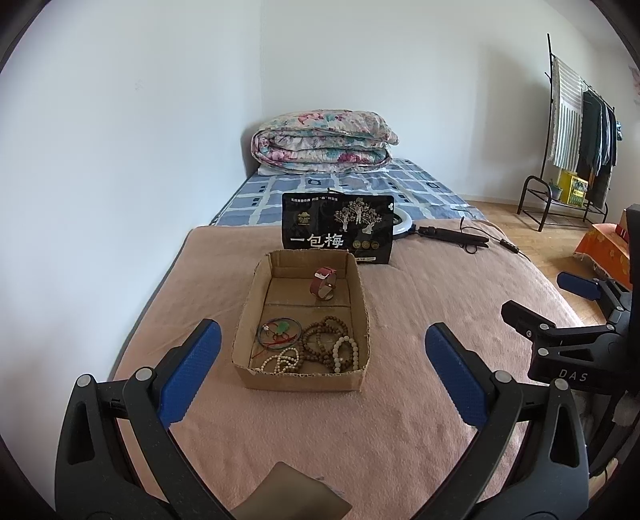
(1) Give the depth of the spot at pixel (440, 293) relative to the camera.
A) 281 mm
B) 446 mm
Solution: B
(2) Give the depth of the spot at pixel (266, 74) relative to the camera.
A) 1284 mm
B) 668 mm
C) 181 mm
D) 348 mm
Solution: A
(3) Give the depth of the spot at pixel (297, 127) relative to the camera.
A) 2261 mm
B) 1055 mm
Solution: B
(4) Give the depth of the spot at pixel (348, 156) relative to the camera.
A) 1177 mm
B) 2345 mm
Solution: A
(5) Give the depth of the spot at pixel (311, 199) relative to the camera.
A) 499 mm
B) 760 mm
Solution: A
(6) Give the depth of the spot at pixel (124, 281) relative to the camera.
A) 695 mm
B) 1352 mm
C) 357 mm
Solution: C
